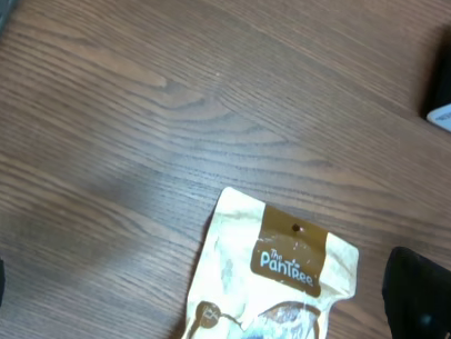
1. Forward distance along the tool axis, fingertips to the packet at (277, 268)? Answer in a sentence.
For the fingertips to be even with the packet at (277, 268), the arm must advance 16.4 centimeters.
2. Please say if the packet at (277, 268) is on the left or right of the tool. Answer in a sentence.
The lateral correction needed for the packet at (277, 268) is to the right.
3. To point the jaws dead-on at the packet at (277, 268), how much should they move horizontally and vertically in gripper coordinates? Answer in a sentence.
Aligning the claw with the packet at (277, 268) in the gripper's frame takes 7.9 centimeters to the right and 16.8 centimeters down.
